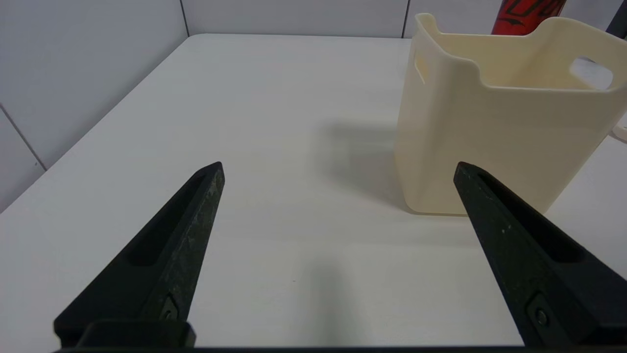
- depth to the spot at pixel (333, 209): 29.3 centimetres
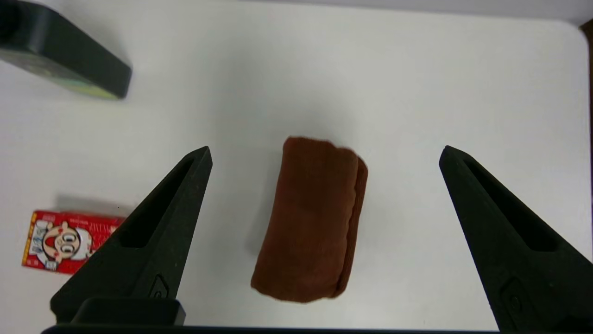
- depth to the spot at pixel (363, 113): 29.9 centimetres
